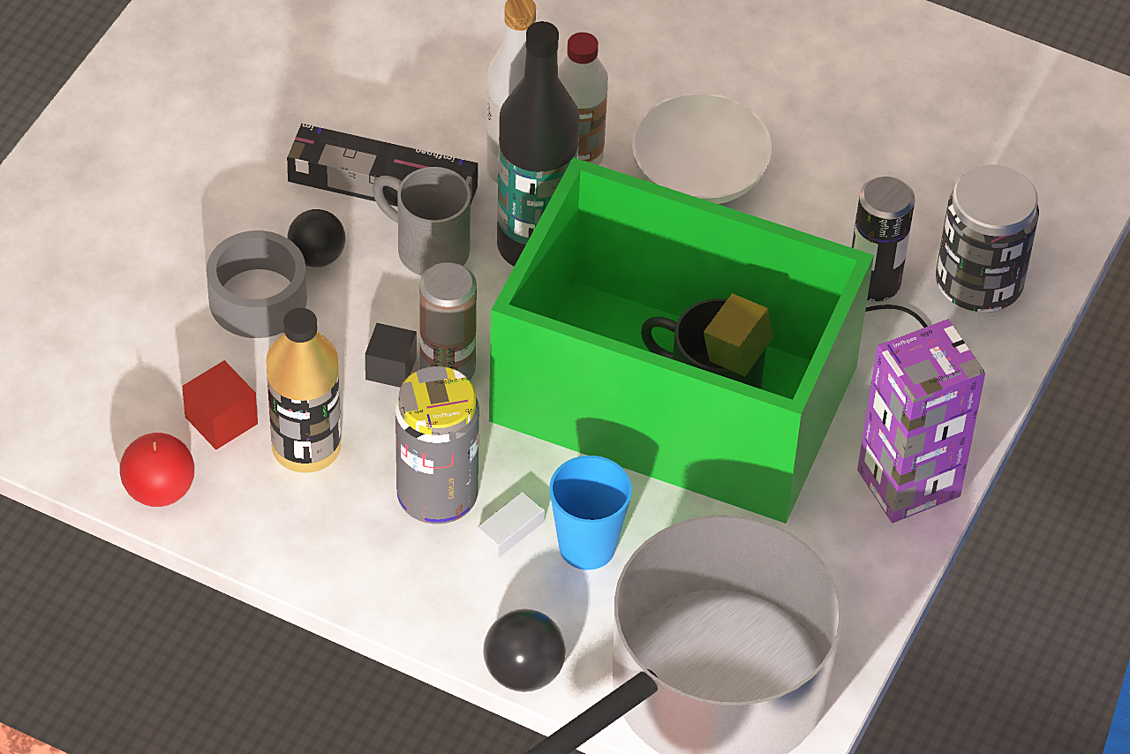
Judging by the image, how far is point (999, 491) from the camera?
4.372 meters

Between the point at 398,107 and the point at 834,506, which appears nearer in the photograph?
the point at 834,506

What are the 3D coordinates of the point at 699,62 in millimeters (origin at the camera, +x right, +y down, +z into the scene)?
(139, -324, 3645)

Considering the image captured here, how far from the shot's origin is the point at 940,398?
3.166 metres

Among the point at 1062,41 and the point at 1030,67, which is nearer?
the point at 1030,67

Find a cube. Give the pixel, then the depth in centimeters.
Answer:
[390,355], 335.2 centimeters

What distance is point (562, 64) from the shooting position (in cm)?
346.0

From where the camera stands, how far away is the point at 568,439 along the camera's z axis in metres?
3.329

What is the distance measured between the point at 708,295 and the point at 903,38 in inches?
17.49

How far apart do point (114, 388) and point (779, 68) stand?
77.7 centimetres

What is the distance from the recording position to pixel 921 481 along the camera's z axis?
326.4cm

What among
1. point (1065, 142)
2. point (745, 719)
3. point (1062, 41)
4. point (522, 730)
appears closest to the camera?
point (745, 719)

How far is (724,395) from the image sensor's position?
10.444 feet

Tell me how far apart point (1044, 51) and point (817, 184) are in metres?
0.308

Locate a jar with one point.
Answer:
(987, 238)

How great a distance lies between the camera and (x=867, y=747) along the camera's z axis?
4.142 meters

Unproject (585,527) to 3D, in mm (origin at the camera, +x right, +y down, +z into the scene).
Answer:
(19, 135, 3187)

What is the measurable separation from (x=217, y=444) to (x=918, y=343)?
26.19 inches

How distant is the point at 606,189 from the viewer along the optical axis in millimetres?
3334
